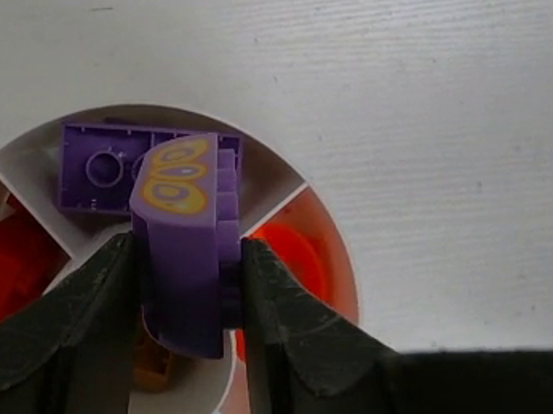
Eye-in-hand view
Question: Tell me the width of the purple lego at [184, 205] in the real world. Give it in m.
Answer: 0.021 m

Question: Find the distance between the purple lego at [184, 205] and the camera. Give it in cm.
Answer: 13.4 cm

